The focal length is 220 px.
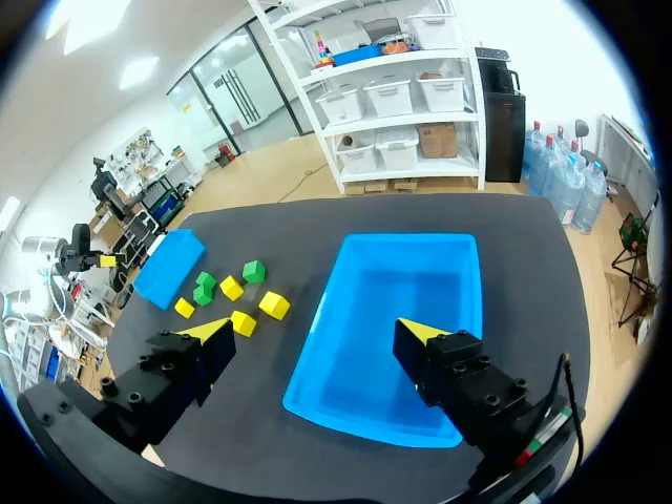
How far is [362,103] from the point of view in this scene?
50.12 inches

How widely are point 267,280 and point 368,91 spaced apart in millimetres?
1260

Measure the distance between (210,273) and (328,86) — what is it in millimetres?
1749

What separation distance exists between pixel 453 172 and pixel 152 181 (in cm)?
439.5

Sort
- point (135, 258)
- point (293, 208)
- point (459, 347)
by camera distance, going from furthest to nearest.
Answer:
point (135, 258) > point (293, 208) > point (459, 347)

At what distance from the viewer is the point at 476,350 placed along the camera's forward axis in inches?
2.36

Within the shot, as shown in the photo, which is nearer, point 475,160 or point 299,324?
point 299,324

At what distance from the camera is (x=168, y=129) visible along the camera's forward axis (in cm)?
315.6

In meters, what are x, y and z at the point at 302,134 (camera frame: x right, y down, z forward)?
(-0.306, -1.741, 3.203)

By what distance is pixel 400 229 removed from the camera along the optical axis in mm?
363

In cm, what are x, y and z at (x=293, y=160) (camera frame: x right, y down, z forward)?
(-35.8, -105.6, 261.1)

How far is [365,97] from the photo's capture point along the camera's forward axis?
1312 millimetres

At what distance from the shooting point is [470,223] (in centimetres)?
31.2

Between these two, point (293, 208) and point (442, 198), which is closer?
point (442, 198)

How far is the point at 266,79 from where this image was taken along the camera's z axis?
258.9 centimetres

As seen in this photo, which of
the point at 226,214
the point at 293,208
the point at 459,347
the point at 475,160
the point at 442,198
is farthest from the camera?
the point at 475,160

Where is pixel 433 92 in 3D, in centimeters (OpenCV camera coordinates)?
(63.7, -87.5, 93.6)

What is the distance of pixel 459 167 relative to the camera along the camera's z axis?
123.1 cm

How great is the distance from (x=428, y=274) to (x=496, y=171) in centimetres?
147.2

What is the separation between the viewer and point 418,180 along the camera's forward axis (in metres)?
1.484

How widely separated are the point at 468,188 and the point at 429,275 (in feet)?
4.498

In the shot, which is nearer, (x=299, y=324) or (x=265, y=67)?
(x=299, y=324)

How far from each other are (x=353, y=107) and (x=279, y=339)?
4.649ft
